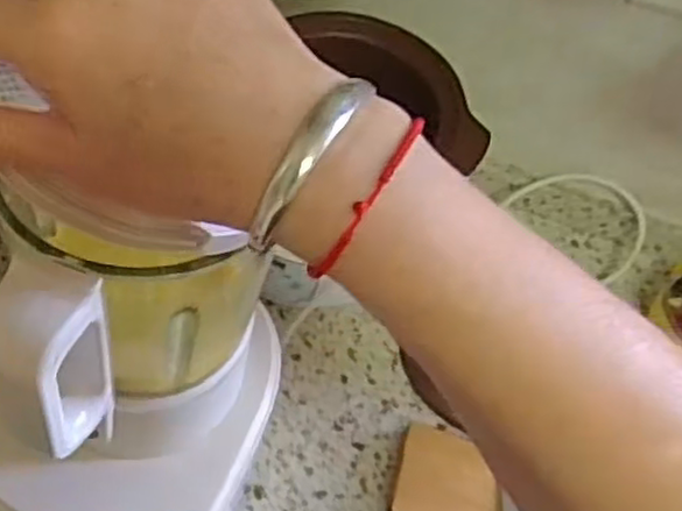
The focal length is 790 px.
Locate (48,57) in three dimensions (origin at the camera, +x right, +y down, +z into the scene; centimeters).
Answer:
(-8.3, -5.7, 21.2)

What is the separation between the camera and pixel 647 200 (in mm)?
861

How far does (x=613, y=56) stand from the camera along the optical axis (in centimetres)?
74.7

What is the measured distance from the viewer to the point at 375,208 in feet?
0.708

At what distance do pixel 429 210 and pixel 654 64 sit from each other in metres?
0.590

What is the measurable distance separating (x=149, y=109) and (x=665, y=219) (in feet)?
2.447

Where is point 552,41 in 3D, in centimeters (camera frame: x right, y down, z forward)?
(17.0, -18.5, 74.5)

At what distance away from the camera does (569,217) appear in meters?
0.882

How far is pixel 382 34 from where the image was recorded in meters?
0.670

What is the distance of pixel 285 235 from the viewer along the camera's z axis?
0.216 m

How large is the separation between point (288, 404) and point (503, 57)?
1.207 feet

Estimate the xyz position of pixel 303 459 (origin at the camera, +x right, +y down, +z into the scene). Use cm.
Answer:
(-3.8, 17.6, 69.3)

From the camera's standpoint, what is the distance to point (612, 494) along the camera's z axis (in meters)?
0.236

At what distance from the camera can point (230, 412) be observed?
0.514m

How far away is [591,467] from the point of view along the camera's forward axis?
235 mm

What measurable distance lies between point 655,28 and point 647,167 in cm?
16.1
